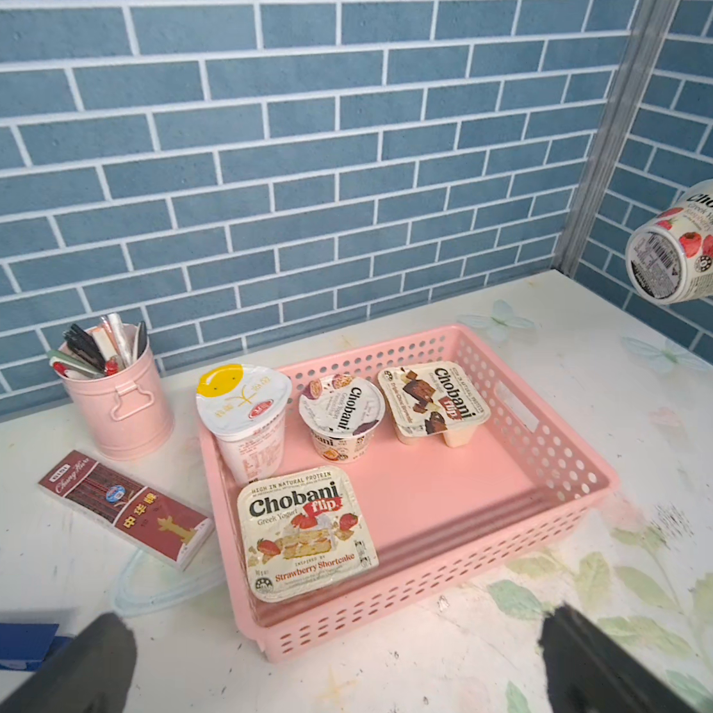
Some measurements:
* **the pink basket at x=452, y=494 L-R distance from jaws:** right by 12 cm
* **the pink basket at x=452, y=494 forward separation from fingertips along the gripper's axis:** 29 cm
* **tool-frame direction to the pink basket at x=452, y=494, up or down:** down
